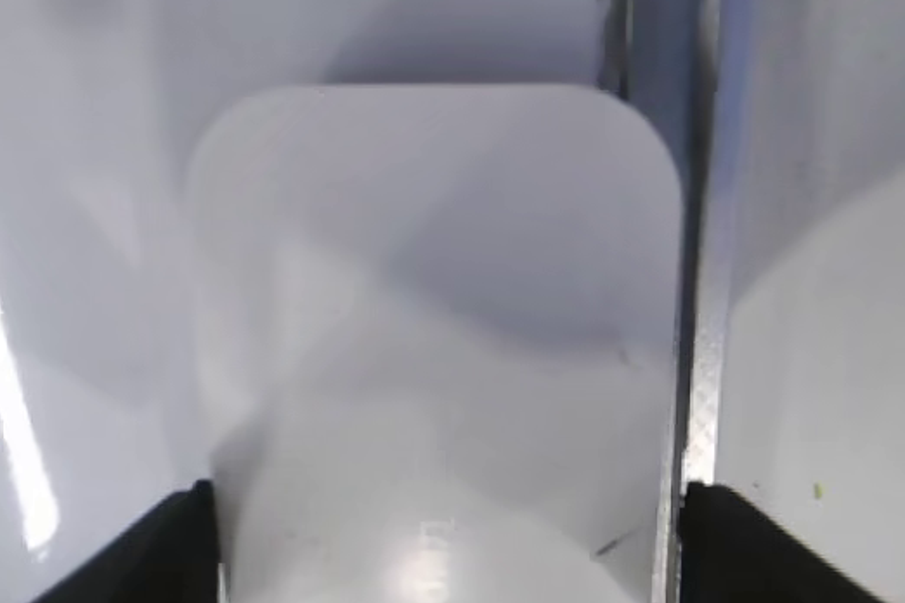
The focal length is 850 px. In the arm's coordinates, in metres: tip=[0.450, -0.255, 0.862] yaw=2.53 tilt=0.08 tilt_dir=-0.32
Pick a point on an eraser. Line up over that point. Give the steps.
Eraser: pixel (436, 399)
Going straight down, the gripper lands at: (446, 543)
Error right in the picture ≈ -0.001 m
Error up in the picture ≈ 0.021 m
Picture right, in the arm's axes = (cos(yaw), sin(yaw)) = (cos(2.53), sin(2.53)) = (-0.819, 0.574)
Picture up, in the arm's axes = (-sin(yaw), cos(yaw)) = (-0.574, -0.819)
Move = error right × picture right + error up × picture up = -0.001 × (-0.819, 0.574) + 0.021 × (-0.574, -0.819) = (-0.011, -0.018) m
Target = tip + move = (0.450, -0.255) + (-0.011, -0.018) = (0.439, -0.273) m
Distance to move = √((-0.011)² + (-0.018)²) = 0.021 m
Lined up to begin with (within 0.02 m)? 0.021 ≥ 0.02, so no
